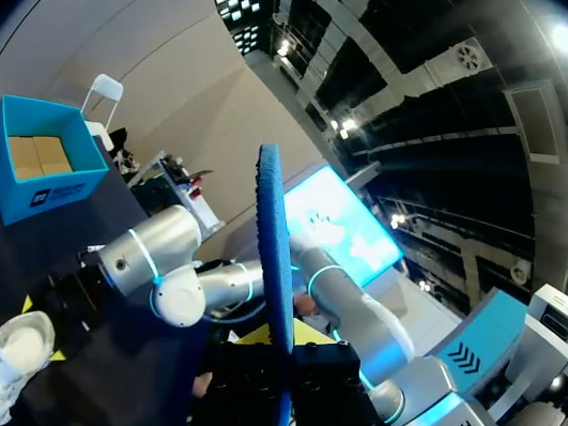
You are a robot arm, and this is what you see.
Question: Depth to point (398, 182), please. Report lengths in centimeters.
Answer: 653.0 cm

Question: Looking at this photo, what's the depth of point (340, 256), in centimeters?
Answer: 164.3 cm

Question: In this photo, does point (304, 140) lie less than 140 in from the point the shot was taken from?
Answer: Yes

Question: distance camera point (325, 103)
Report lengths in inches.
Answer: 280.7 in

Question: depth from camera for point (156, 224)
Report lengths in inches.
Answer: 13.7 in

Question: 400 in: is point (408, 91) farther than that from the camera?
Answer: No

